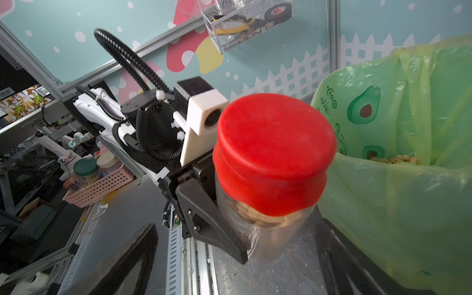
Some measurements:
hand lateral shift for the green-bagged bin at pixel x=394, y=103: Right 26.4 centimetres
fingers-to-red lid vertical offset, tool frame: Up 5.1 centimetres
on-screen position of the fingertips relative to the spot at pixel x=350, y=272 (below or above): Above
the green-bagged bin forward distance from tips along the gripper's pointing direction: 20.8 centimetres
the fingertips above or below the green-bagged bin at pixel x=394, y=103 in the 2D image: Below
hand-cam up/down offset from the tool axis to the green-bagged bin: Up 2.1 centimetres
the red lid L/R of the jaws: Right
